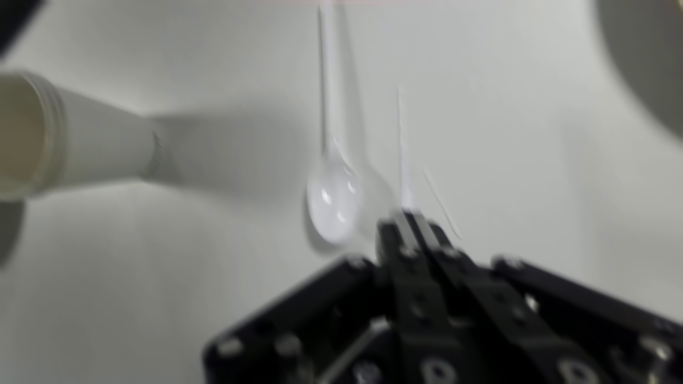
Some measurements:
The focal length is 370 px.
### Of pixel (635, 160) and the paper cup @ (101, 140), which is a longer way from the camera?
paper cup @ (101, 140)

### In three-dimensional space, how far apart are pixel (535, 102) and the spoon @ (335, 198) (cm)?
13.5

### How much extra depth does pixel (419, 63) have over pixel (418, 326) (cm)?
15.6

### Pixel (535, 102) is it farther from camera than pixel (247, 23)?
No

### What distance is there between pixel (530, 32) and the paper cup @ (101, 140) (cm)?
28.0

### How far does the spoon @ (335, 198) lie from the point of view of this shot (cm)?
24.2

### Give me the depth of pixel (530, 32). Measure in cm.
21.9

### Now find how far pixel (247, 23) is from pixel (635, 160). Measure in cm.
27.0

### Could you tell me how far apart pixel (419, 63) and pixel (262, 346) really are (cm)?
20.9

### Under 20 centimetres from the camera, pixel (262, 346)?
Yes

